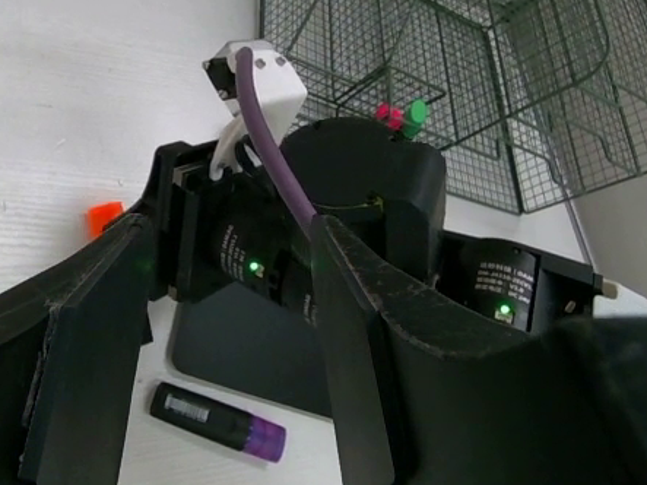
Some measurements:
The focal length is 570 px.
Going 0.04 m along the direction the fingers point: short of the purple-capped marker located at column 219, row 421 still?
No.
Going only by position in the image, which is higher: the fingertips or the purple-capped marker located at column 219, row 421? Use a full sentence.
The fingertips are higher in the image.
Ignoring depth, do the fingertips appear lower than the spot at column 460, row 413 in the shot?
No.
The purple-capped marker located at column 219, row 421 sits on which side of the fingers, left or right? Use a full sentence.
The side of the gripper that the purple-capped marker located at column 219, row 421 is on is the left.
